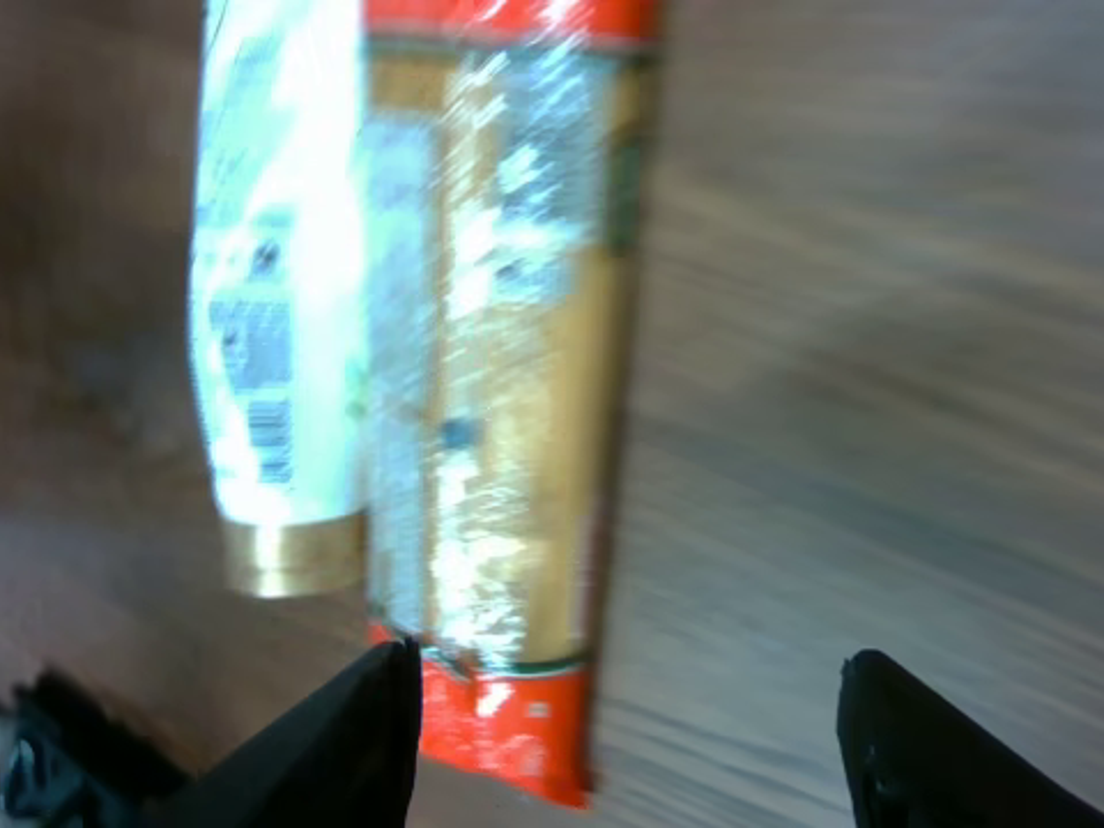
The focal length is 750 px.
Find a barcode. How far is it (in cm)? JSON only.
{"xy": [267, 415], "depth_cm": 23.0}
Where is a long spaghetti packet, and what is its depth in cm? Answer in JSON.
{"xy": [504, 136], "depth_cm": 18.9}
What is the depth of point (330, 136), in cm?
21.4
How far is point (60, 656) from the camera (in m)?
0.440
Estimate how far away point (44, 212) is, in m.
0.339
